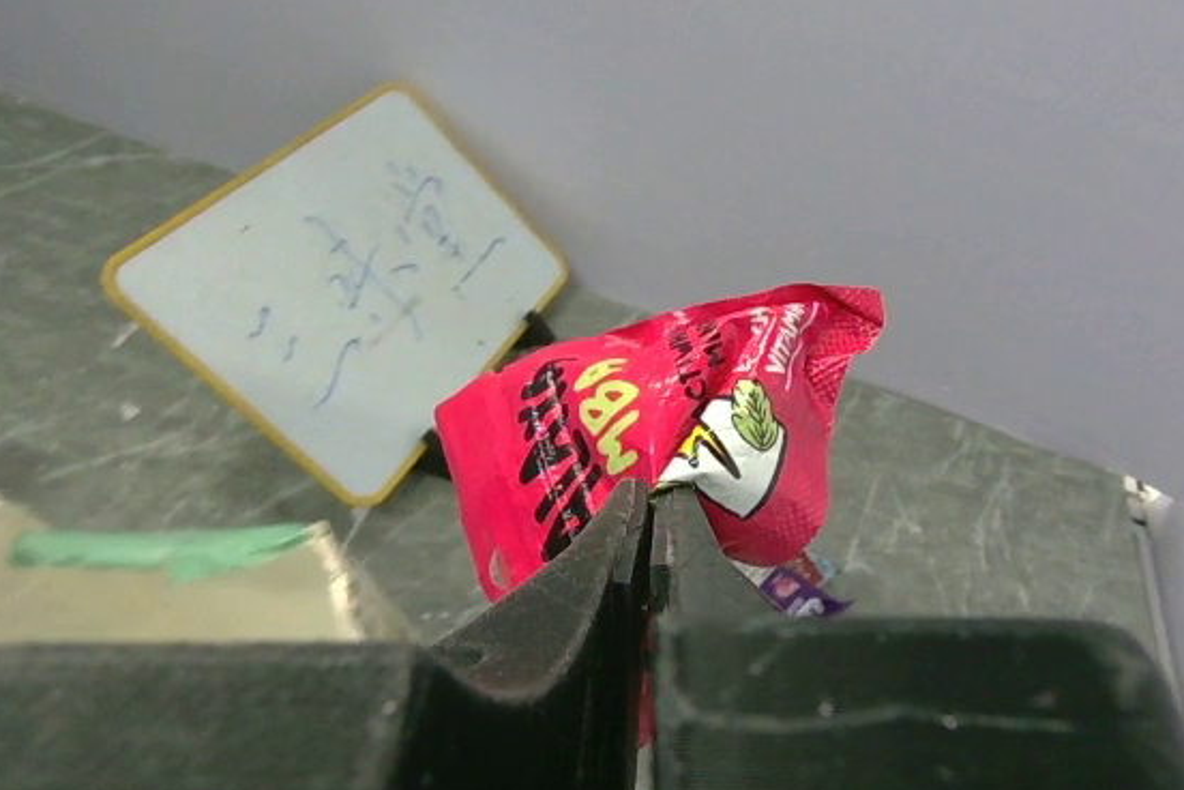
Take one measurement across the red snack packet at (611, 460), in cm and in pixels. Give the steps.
True span ≈ 7.8 cm
Opposite edges: (458, 493), (833, 413)
Span in pixels = √((833 − 458)² + (493 − 413)²) = 383 px
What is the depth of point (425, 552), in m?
0.565
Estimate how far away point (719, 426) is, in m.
0.147
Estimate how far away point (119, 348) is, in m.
0.610
